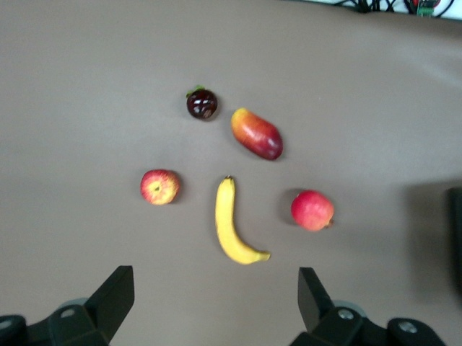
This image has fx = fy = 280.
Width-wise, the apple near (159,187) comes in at 2.9 inches.
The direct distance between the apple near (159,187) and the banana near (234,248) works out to 7.6 inches.
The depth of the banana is 22.3 inches.
